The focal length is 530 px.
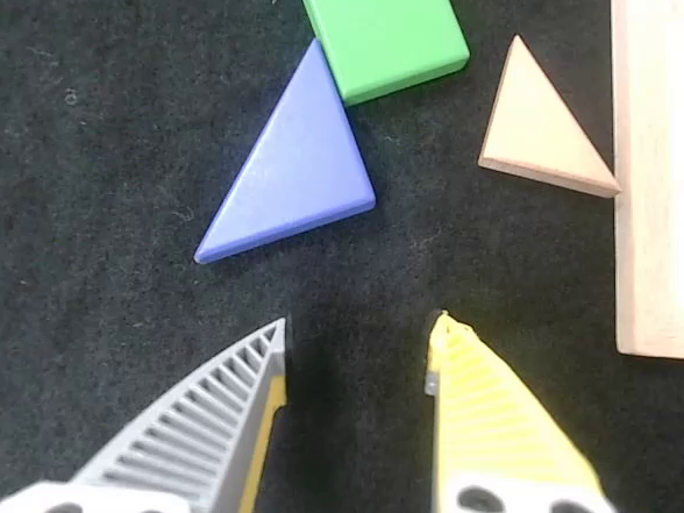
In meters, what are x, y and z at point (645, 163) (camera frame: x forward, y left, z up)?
(0.138, -0.077, 0.024)

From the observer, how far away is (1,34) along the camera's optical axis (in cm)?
14.9

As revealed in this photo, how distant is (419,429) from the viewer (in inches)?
5.30

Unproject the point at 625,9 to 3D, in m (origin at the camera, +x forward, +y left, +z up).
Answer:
(0.143, -0.075, 0.065)

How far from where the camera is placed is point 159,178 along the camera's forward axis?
143mm

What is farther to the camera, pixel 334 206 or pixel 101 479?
pixel 334 206

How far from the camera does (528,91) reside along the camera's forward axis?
0.138 metres

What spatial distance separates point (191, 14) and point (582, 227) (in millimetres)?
122

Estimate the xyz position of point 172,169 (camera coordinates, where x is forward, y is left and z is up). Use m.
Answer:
(0.143, 0.046, 0.024)

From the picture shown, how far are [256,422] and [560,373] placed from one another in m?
0.080

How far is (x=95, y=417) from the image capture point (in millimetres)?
135

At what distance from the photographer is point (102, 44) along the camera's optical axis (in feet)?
0.486

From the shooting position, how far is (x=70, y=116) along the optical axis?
0.145 m

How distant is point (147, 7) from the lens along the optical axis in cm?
15.0

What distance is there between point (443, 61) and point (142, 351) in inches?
4.30

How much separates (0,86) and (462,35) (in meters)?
0.130

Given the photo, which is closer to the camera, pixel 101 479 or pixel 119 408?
pixel 101 479

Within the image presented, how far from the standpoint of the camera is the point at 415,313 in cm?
13.8

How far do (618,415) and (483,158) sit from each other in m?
0.072

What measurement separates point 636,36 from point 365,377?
0.114 metres
